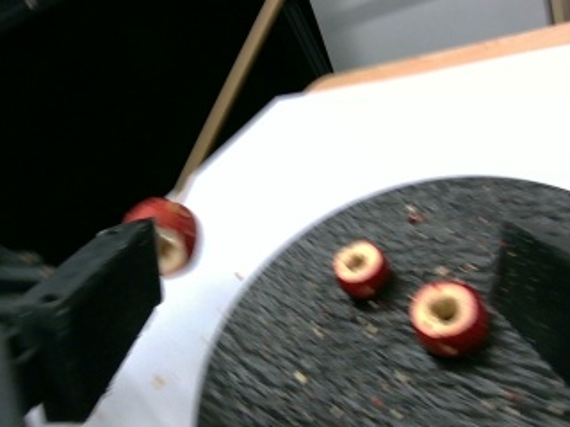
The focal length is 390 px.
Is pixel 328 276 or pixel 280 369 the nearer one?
pixel 280 369

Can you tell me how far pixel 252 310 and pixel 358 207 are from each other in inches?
3.71

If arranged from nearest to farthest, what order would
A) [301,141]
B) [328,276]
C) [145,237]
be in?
[145,237] → [328,276] → [301,141]

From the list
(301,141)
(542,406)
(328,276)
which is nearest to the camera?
(542,406)

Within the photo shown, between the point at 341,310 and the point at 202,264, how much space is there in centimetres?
17.8

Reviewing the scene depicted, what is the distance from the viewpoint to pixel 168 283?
1.172ft

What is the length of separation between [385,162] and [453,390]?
20.4cm

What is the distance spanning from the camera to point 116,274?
73 mm

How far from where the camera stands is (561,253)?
0.072 metres

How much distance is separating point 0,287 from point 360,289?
173 mm

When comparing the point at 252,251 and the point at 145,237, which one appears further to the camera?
the point at 252,251

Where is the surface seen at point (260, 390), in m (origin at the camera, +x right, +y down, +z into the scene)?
(-0.012, 0.089, 0.193)

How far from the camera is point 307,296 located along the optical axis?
22.8 cm

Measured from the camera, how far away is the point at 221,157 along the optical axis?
576 mm

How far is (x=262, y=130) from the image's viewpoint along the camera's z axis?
0.568 metres

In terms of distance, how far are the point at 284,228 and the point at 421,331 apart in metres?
0.180

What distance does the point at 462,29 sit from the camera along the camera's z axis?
1.322m

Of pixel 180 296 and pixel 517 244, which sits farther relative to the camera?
pixel 180 296

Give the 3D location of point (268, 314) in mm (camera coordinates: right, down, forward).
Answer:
(-10, 59, 229)

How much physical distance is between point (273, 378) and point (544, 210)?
154 millimetres

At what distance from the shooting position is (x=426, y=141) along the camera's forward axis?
31.2cm

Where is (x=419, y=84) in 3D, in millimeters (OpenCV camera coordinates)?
(141, -135, 401)

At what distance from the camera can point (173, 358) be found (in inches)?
10.61
